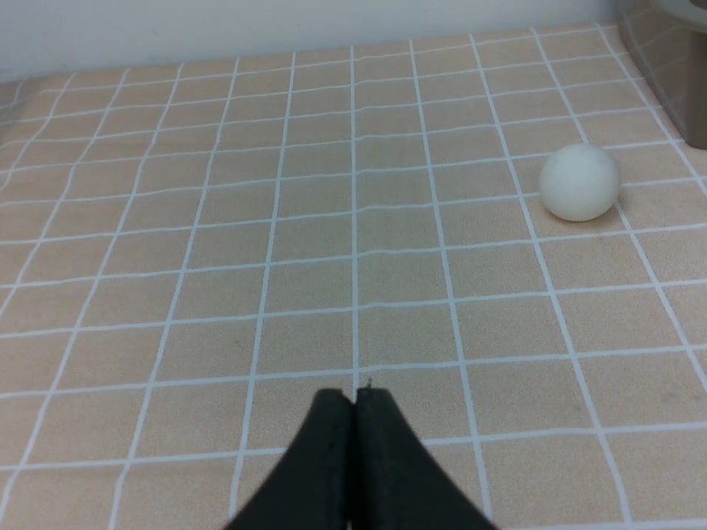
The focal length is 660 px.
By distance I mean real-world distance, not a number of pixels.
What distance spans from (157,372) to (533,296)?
0.18m

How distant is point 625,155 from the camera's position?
39.2cm

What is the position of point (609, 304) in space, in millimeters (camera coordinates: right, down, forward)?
(117, 18, 308)

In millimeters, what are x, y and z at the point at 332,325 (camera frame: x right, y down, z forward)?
(-10, 29, 318)

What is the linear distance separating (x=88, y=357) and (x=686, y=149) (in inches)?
13.64

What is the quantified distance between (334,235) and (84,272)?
141 millimetres

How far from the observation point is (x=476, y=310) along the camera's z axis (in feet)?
1.03

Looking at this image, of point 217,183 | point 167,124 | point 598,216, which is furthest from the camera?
point 167,124

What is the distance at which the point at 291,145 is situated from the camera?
44.3 cm

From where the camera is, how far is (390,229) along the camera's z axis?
36.7 centimetres

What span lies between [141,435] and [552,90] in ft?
1.13

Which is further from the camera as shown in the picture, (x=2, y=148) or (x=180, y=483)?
(x=2, y=148)

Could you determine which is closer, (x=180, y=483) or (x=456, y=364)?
(x=180, y=483)

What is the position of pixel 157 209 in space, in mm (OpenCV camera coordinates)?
(-120, -34, 406)

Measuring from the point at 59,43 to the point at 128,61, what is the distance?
0.06 meters

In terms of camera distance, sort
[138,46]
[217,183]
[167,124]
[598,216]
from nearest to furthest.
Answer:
[598,216] → [217,183] → [167,124] → [138,46]

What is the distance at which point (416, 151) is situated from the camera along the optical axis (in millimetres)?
421

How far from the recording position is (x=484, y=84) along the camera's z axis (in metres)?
0.47

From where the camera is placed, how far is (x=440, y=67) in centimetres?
50.2

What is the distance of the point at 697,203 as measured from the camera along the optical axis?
1.160 feet

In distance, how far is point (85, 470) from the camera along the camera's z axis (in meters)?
0.27

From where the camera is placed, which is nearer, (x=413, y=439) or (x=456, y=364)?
(x=413, y=439)

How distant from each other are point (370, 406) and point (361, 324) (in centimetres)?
21.1
